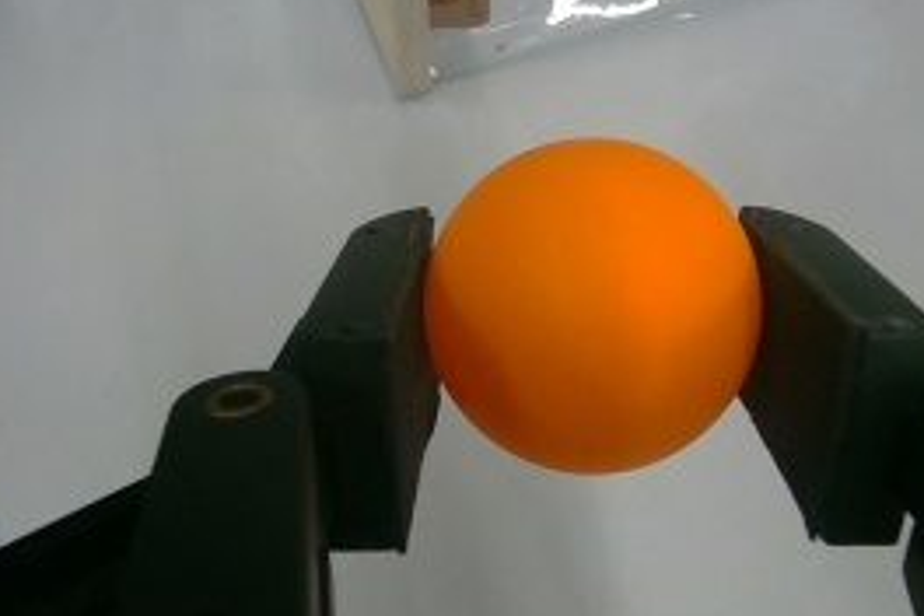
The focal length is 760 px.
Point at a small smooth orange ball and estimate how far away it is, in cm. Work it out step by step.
Location: (589, 288)
Edges: (593, 141), (593, 470)
Size in pixels = 470 - 141 = 329 px
True size: about 4.1 cm
Depth = focal length * true size / size in pixels = 760 * 4.1 / 329 = 9.5 cm
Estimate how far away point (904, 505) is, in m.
0.08
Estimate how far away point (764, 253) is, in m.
0.10
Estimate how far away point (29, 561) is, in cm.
6.3
